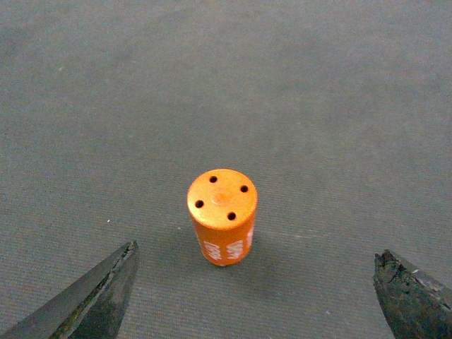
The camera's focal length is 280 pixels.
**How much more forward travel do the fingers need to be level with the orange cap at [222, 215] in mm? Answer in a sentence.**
Only counting the approach direction, the orange cap at [222, 215] is forward of the fingertip plane by 62 mm.

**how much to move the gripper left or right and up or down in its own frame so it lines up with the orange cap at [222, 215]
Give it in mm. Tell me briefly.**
Shift 14 mm to the left and 38 mm down.

